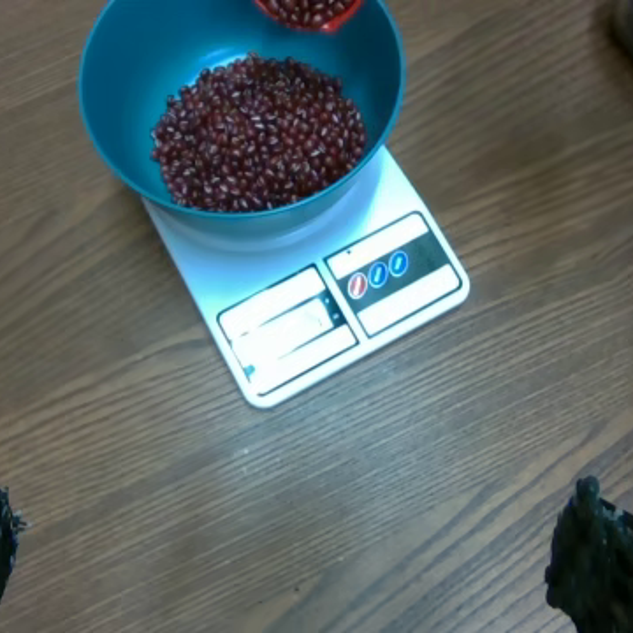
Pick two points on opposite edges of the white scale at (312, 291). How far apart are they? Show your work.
True size ≈ 15.2 cm
Opposite edges: (198, 310), (417, 197)
Size in pixels = √((417 - 198)² + (310 - 197)²) = 246 px
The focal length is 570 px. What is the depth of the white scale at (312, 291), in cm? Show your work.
Distance from the camera = focal length × true size / size in pixels = 570 × 15.2 / 246 = 35.2 cm
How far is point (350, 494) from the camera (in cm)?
33.1
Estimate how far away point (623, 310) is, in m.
0.355
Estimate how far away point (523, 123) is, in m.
0.395
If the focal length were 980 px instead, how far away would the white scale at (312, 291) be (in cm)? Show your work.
Distance from the camera = focal length × true size / size in pixels = 980 × 15.2 / 246 = 60.6 cm
